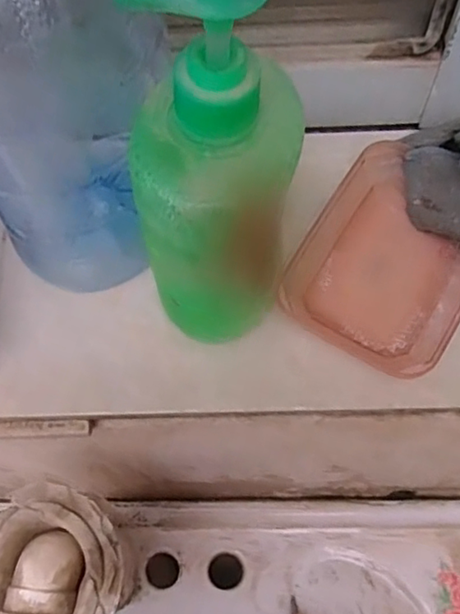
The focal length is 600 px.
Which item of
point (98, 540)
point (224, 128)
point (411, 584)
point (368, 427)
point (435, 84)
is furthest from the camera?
point (411, 584)

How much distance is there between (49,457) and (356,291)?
8.51 inches

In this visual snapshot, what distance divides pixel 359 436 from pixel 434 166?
0.522ft

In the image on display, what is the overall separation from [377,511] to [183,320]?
0.898 ft

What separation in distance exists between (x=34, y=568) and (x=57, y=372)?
0.329 feet

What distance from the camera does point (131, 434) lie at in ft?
1.148

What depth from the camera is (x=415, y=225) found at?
0.357m

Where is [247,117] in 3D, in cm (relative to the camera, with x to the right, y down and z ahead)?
(0.6, -6.6, 21.5)

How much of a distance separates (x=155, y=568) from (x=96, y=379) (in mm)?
232

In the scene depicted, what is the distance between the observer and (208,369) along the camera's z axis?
1.049 feet

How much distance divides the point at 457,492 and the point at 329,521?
10.1 cm

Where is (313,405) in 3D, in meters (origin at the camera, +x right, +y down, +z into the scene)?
(0.044, 0.052, 0.317)

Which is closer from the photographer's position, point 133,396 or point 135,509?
point 133,396

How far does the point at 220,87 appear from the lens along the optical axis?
0.660ft

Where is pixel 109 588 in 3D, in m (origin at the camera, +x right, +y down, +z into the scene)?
(-0.061, 0.143, 0.299)

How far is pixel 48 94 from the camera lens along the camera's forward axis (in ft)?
0.758

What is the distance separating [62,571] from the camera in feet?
0.994

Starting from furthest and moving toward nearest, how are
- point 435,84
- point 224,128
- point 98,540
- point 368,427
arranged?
1. point 435,84
2. point 368,427
3. point 98,540
4. point 224,128

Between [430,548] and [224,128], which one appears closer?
[224,128]

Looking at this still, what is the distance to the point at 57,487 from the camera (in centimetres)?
31.7

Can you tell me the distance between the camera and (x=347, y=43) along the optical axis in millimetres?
361

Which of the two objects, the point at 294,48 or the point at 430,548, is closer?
the point at 294,48

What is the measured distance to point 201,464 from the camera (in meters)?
0.417
